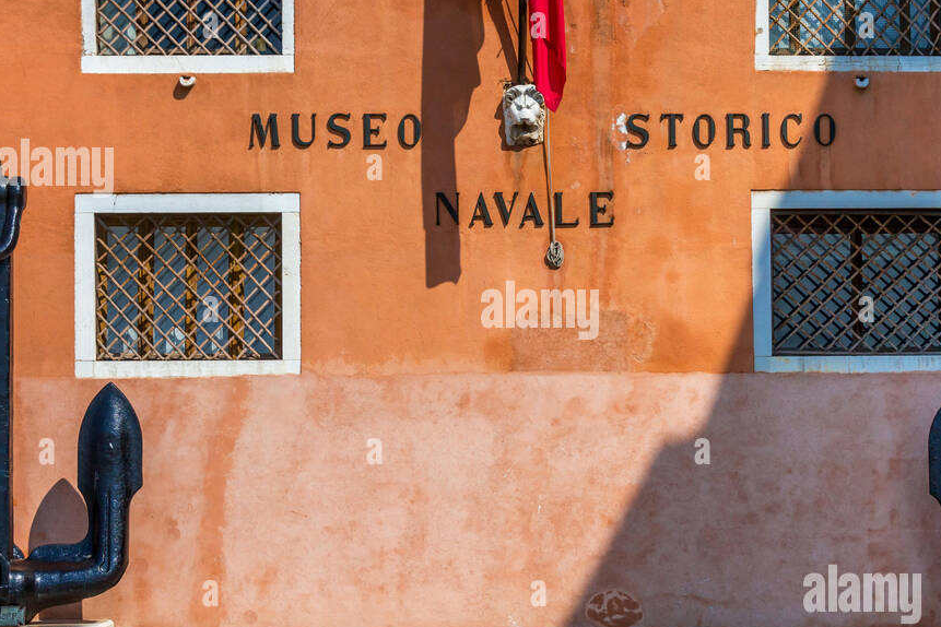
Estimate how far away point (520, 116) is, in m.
10.172
